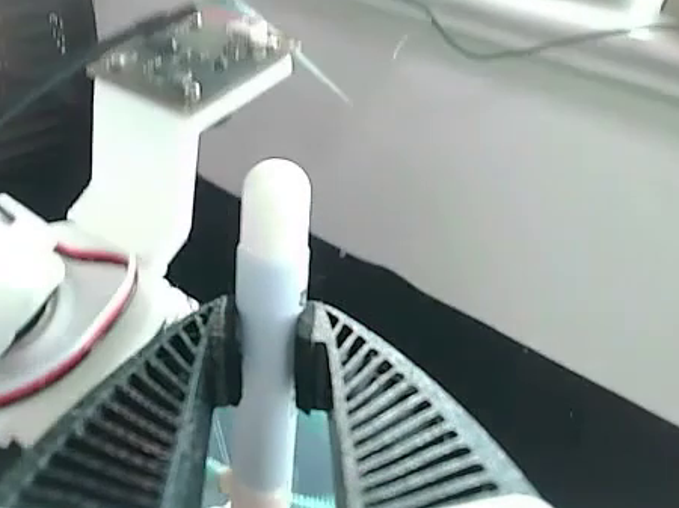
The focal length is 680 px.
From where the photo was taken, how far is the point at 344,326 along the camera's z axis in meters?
0.129

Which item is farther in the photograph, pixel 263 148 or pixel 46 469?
pixel 263 148

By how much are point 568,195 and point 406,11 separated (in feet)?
0.503

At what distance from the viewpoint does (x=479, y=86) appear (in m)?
0.430

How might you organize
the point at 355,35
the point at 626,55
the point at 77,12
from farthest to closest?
the point at 77,12
the point at 355,35
the point at 626,55

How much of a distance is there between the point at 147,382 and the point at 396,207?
430 mm

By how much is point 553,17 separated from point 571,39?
0.016m

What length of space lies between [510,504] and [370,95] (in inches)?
16.83

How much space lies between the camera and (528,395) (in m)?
0.523

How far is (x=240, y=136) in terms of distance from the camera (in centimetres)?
59.7

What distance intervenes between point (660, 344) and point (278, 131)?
1.059 ft

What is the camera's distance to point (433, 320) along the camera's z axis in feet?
1.895

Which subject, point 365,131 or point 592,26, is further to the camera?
point 365,131

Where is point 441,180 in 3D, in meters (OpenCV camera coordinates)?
(0.073, -0.053, 0.486)

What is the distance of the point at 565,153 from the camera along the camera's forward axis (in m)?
0.419

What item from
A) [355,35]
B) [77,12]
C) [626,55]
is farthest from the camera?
[77,12]

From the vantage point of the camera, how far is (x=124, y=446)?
9.5cm

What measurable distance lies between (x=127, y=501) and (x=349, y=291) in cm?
51.3

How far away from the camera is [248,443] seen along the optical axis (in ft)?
0.462

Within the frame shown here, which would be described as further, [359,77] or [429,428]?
[359,77]

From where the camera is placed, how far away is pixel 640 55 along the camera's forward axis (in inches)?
13.84

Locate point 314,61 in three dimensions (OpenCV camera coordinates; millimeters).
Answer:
(-18, -144, 499)

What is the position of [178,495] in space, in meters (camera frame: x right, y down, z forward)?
(-0.021, 0.031, 0.089)
